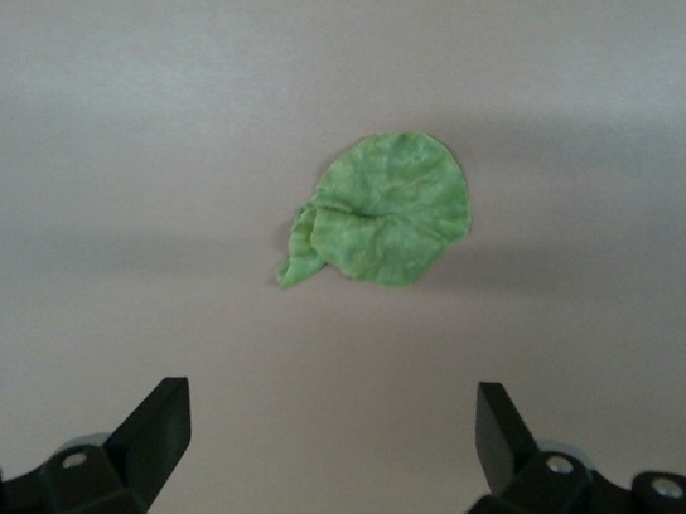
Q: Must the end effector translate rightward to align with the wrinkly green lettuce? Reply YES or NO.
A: YES
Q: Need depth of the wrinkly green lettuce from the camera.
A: approx. 34.3 centimeters
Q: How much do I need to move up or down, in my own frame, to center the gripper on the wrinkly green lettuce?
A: 5.4 centimeters up
